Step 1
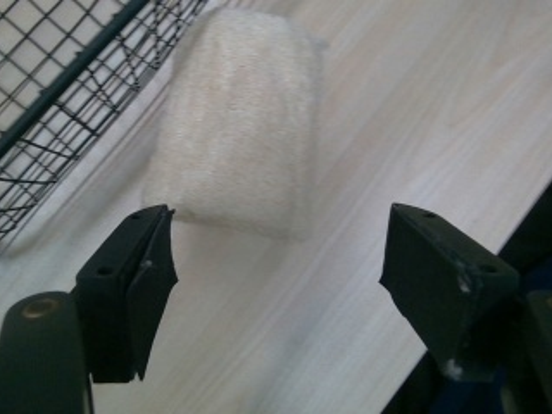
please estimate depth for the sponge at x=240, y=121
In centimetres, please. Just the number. 12.1
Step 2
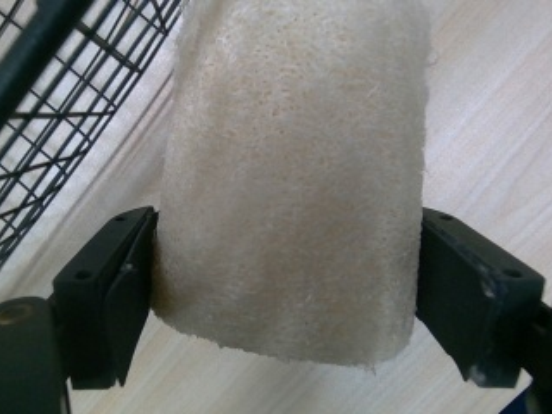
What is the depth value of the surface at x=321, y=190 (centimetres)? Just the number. 7.0
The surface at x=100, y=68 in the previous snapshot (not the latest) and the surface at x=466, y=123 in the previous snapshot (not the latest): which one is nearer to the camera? surface at x=100, y=68 in the previous snapshot (not the latest)
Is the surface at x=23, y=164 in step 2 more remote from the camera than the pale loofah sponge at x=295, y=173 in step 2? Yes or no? yes
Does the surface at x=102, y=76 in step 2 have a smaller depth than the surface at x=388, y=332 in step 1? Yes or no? yes
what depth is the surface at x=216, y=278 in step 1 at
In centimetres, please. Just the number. 18.3
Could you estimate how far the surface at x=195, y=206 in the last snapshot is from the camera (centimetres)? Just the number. 7.4
